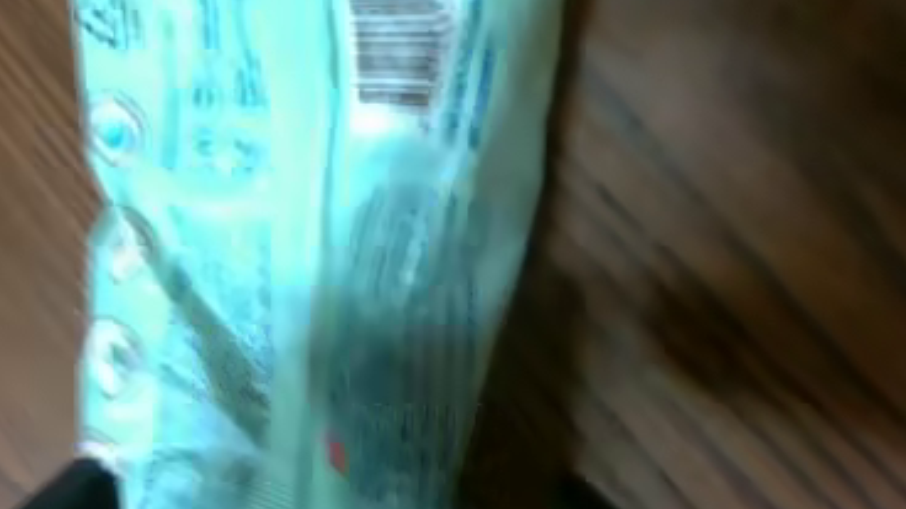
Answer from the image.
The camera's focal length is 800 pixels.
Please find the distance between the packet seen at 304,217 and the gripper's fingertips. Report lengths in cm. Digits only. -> 3.5
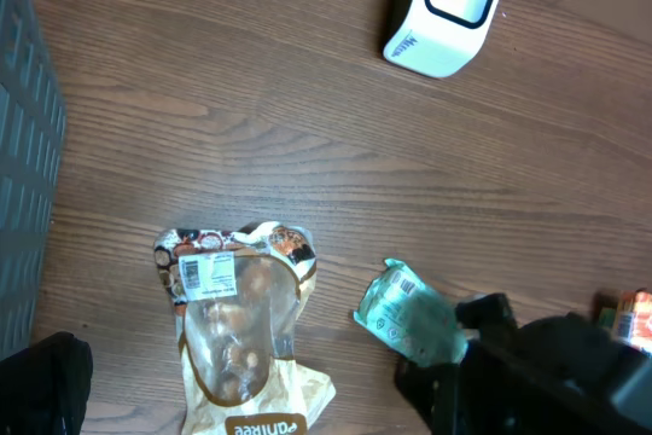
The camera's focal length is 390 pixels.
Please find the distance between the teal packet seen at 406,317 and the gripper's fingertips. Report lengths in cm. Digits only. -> 33.6
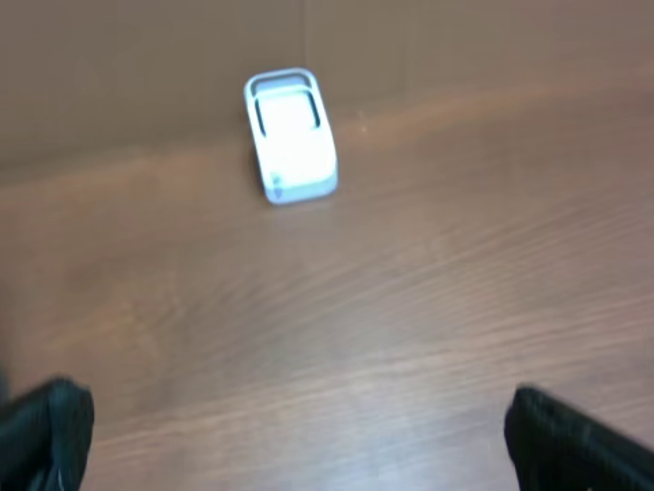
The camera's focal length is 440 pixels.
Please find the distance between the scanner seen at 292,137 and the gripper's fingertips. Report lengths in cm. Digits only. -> 44.7
